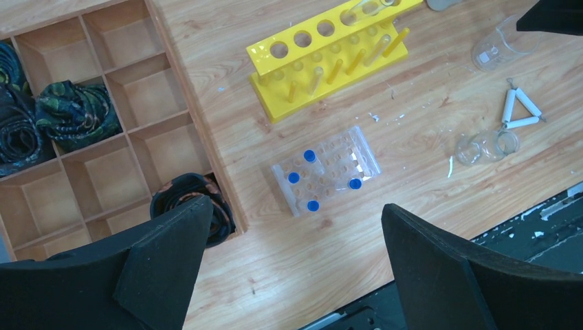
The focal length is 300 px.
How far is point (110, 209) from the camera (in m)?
0.400
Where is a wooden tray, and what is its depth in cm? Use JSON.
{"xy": [161, 89], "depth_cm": 42.0}
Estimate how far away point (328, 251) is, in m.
0.423
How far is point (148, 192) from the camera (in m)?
0.363
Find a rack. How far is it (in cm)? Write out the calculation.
Pixel: (337, 161)
Opposite edges: (282, 194), (371, 151)
Span in pixels = √((371 − 282)² + (194 − 151)²) = 99 px
Actual span ≈ 13.4 cm
Distance = focal length × actual span / span in pixels = 300 × 13.4 / 99 = 40.6 cm
